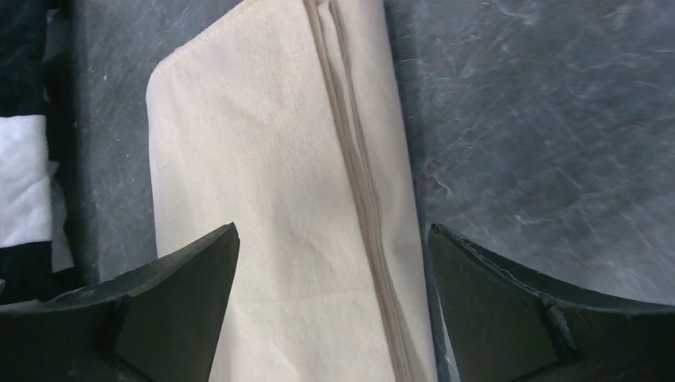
the spot at (x=409, y=127) or the spot at (x=626, y=258) nearer camera: The spot at (x=626, y=258).
closest between the spot at (x=528, y=284) and the spot at (x=357, y=78): The spot at (x=528, y=284).
camera-to-spot at (x=452, y=48) distance: 6.8 inches.
the spot at (x=423, y=73) distance to camera: 7.1 inches.
